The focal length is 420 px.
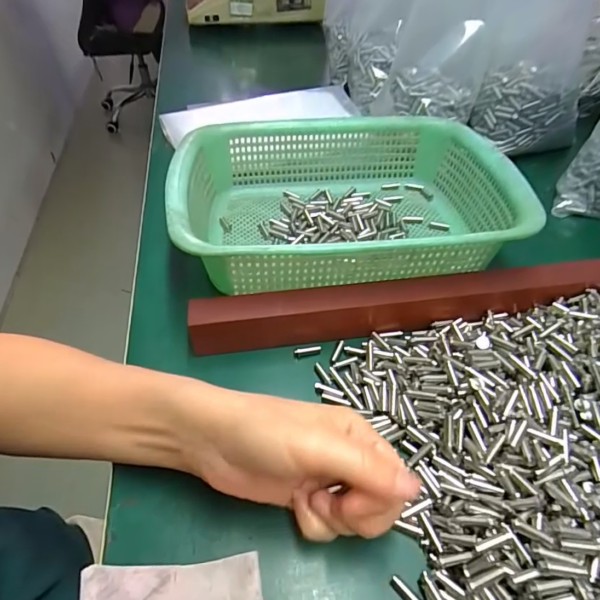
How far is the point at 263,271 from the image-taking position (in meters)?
0.32

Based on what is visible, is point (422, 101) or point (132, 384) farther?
point (422, 101)

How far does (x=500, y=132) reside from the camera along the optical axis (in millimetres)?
525

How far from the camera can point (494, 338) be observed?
1.014ft

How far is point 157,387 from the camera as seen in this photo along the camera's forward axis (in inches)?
9.24

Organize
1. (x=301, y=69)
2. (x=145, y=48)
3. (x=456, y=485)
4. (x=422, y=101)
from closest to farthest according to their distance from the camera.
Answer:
(x=456, y=485) → (x=422, y=101) → (x=301, y=69) → (x=145, y=48)

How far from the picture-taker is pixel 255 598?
0.21 metres

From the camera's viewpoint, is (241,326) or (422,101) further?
(422,101)

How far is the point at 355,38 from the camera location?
24.92 inches

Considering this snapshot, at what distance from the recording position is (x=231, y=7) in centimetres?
90.3

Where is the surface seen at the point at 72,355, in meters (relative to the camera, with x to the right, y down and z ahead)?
(-0.148, 0.036, 0.272)

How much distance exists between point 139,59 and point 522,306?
2.42 meters

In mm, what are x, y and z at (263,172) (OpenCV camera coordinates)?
(-41, -145, 474)

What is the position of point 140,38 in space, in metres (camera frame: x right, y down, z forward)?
(-0.763, -1.249, 2.002)

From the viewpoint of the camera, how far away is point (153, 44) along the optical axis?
2.01m

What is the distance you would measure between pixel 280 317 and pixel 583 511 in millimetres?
209

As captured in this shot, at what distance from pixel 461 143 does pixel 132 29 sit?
210.8 cm

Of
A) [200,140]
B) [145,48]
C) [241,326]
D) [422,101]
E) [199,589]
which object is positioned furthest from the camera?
[145,48]

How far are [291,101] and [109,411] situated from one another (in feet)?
1.74

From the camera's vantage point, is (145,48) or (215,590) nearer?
(215,590)

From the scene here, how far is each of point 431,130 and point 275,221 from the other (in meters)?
0.20

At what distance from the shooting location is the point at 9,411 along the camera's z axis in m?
0.25

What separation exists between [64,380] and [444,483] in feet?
0.77
